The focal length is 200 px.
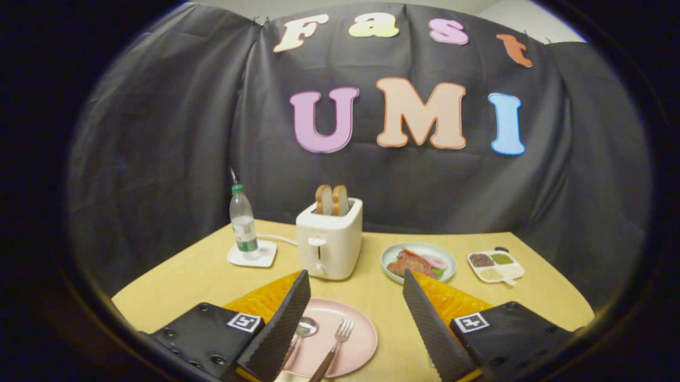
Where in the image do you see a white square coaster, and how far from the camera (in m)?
(262, 256), 0.538 m

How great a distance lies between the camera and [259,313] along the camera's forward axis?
0.082 metres

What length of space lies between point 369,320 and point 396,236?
435mm

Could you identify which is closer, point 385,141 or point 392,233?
point 385,141

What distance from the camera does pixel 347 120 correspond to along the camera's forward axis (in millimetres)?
719

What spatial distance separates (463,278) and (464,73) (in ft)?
2.675

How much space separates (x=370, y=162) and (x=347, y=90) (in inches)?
13.52

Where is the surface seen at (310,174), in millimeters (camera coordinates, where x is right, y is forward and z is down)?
(-122, 818, -78)

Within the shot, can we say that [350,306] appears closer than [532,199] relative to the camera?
Yes

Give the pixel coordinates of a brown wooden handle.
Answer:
(330, 356)

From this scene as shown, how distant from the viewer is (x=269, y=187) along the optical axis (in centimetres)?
89.6

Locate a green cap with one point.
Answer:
(238, 188)

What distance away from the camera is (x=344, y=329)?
0.279 m

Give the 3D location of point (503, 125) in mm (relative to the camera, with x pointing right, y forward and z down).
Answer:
(607, 529, -294)

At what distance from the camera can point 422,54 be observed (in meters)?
0.553

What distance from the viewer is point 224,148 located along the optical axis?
86.4 cm

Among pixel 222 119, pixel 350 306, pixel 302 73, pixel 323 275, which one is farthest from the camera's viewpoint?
pixel 222 119

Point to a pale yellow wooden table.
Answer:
[390, 363]

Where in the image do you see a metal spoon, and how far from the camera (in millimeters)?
(302, 329), 269 millimeters

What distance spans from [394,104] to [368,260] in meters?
0.616

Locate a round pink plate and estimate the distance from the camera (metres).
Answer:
(360, 332), 0.267 metres

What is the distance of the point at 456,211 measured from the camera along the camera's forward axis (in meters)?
0.682

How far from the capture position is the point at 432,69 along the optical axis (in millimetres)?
563
